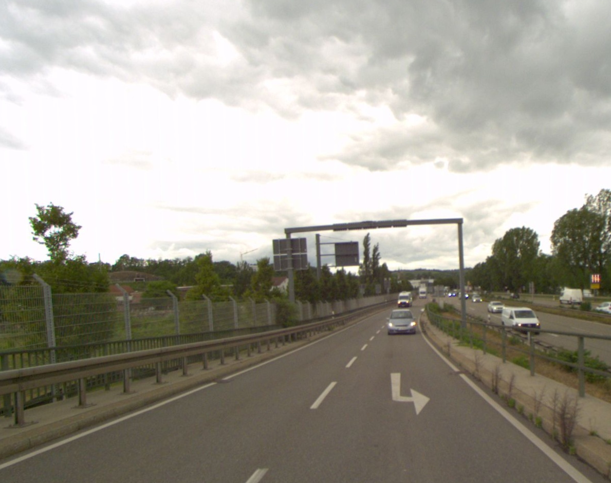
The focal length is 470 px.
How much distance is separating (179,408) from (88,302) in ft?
13.9

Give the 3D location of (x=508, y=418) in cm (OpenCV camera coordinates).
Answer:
(310, 268, 646)

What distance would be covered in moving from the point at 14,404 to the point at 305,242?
2502 cm

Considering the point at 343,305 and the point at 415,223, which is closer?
the point at 415,223

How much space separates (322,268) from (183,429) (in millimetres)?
40207

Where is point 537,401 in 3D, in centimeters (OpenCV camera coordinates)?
(381, 260, 691)

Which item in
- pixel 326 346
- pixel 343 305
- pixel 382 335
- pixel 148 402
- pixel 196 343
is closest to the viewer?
pixel 148 402

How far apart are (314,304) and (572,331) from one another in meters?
19.9

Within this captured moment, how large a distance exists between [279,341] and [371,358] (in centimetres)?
599

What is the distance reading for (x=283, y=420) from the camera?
24.5 feet

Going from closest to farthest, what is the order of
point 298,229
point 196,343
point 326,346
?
point 196,343 < point 326,346 < point 298,229

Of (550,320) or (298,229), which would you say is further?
(550,320)

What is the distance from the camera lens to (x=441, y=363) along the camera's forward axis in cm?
1400

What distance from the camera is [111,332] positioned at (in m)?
12.6

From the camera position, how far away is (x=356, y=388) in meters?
10.1

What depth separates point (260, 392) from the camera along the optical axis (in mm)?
10475

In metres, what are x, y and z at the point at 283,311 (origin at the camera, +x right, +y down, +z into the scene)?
(-1.05, 3.79, 25.35)

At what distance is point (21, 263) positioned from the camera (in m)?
12.3

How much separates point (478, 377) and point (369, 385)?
2536 mm

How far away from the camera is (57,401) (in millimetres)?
8943

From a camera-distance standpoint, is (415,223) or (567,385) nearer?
(567,385)

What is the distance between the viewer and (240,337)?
18.2m

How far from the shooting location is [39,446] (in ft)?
21.1
